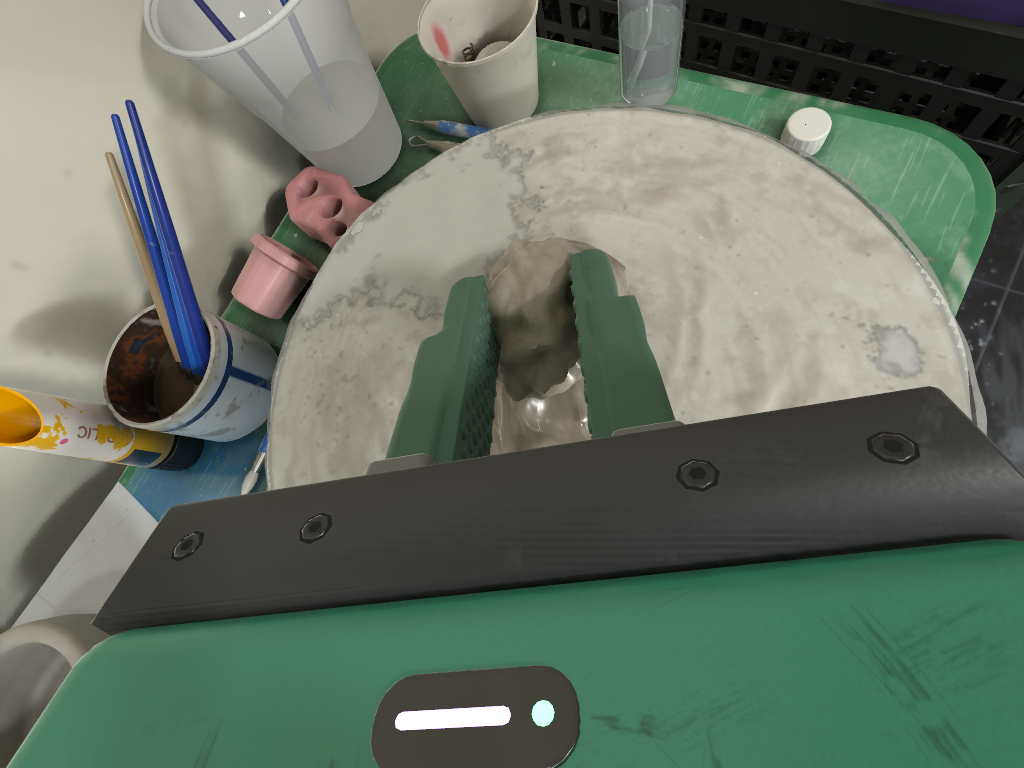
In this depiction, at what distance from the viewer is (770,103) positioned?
29.4cm

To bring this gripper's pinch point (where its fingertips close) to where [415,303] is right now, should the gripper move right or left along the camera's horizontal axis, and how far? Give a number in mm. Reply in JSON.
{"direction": "left", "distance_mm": 52}

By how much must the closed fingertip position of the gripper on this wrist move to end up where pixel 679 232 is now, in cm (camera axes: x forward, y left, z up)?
(6.2, -6.5, 3.7)

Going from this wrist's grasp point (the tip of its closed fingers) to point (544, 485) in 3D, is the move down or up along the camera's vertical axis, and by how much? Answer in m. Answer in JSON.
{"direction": "down", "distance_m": 0.040}

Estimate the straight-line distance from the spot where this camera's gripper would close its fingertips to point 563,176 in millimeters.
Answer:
109

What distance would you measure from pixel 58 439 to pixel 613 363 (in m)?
0.280

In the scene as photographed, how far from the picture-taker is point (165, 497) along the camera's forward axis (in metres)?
0.320

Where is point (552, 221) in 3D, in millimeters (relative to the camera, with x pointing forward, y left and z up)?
(227, -19, 74)

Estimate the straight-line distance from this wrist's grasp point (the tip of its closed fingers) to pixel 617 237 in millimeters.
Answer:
87

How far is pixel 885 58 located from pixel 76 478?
3.171 ft

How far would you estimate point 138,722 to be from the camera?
52mm

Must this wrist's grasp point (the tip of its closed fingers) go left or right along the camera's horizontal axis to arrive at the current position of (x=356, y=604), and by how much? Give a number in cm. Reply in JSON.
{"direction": "left", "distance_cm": 2.5}

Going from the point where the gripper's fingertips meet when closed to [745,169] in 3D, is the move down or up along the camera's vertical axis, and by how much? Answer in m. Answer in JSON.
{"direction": "up", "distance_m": 0.064}

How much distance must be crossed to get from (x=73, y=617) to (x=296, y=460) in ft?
0.589

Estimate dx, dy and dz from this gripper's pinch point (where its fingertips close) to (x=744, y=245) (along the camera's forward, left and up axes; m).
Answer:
(0.054, -0.089, 0.029)

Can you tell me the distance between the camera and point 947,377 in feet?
0.573

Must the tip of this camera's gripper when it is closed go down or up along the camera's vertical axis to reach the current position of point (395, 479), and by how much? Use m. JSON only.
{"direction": "down", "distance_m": 0.041}

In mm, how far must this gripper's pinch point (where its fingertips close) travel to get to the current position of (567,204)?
97

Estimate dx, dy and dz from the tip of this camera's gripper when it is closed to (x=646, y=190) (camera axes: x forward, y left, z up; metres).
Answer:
(0.070, -0.053, 0.058)

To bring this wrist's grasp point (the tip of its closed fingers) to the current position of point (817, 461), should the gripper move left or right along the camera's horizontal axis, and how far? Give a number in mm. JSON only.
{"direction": "right", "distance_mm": 28}
